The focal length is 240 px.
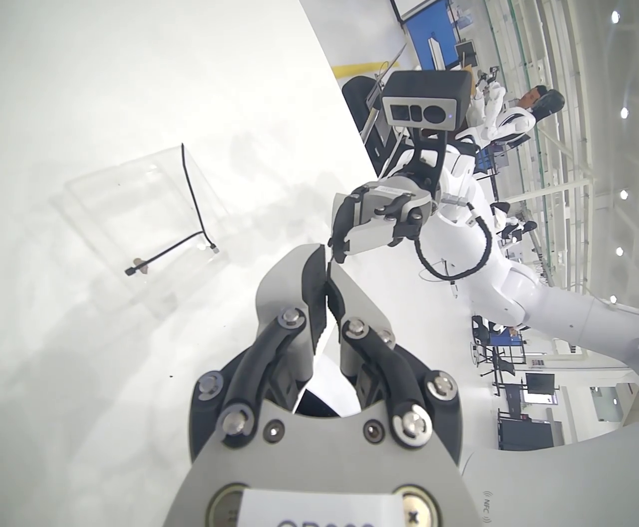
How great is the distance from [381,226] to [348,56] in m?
2.806

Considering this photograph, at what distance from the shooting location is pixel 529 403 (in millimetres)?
4909

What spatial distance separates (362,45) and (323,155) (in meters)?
3.062

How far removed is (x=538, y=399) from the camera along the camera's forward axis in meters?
4.805

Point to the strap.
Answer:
(328, 270)

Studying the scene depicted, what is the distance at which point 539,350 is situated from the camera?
4962mm

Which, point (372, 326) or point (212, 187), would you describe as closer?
point (372, 326)

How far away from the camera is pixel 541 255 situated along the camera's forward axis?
204.17 inches

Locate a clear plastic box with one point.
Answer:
(141, 219)

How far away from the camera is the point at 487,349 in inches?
203.14

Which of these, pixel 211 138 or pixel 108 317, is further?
pixel 211 138

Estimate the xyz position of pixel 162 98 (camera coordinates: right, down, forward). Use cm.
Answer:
(-16.2, -16.3, 22.3)

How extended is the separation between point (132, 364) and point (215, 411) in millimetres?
166

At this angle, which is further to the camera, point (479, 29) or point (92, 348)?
point (479, 29)

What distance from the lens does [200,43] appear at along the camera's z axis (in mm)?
265

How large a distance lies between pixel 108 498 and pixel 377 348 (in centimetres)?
22.2

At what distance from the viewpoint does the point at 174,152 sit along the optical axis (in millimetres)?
227

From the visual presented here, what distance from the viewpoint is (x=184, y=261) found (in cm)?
22.0

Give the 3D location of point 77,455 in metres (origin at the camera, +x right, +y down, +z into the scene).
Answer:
(-0.162, 0.125, 0.138)
